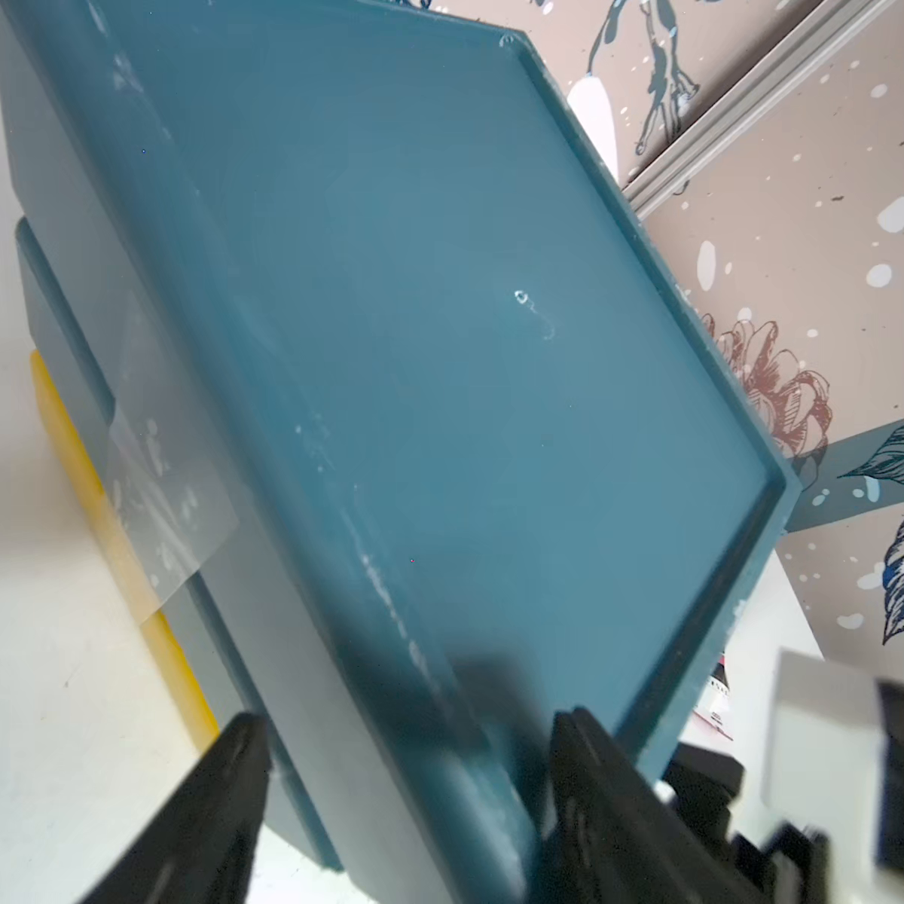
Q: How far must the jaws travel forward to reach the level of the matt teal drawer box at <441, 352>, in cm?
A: 6.2
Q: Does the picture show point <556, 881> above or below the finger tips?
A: below
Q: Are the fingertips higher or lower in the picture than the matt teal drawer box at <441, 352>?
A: lower
